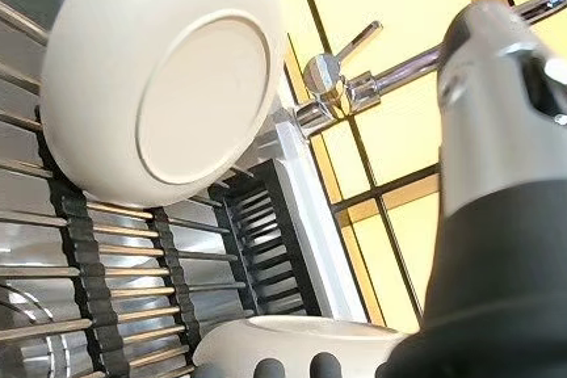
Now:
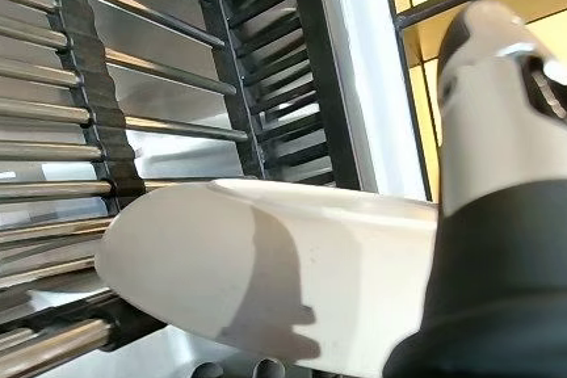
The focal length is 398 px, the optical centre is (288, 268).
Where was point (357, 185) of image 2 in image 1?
[319, 312]
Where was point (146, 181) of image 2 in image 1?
[198, 322]
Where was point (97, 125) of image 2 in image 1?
[177, 294]
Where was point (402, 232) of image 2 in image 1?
[346, 342]
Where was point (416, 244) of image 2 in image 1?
[353, 346]
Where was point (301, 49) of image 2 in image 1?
[277, 234]
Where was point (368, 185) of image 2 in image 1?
[325, 311]
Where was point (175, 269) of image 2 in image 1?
[246, 367]
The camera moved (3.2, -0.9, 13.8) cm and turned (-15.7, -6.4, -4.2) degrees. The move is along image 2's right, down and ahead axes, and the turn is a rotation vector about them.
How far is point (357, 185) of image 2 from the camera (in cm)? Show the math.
In image 1: (319, 312)
Lens distortion: small
Without the rotation = (319, 312) rotated by (15.7, 6.4, 4.2) degrees = (366, 206)
Shift in y = 206 - 185 = 21 px
Pixels from centre = 206 - 268 = -62 px
Depth = (focal length * move down - pixels from centre * move ahead) / shift = (398 * (-0.9) - (-62) * 13.8) / 21 = (-358.2 - (-855.6)) / 21 = 497.4 / 21 = 23.7 cm
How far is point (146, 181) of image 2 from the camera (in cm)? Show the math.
In image 1: (198, 322)
Lens distortion: small
Without the rotation = (198, 322) rotated by (15.7, 6.4, 4.2) degrees = (244, 207)
Shift in x = 244 - 146 = 98 px
Pixels from centre = 244 - 288 = -44 px
Depth = (focal length * move right - pixels from centre * move ahead) / shift = (398 * 3.2 - (-44) * 13.8) / 98 = (1273.6 - (-607.2)) / 98 = 1880.8 / 98 = 19.2 cm
